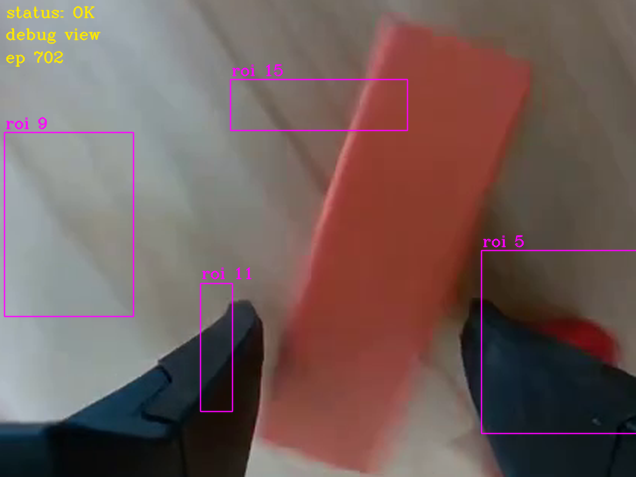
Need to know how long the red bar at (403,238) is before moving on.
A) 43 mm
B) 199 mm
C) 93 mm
C
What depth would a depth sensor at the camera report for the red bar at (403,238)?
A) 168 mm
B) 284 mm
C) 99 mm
C
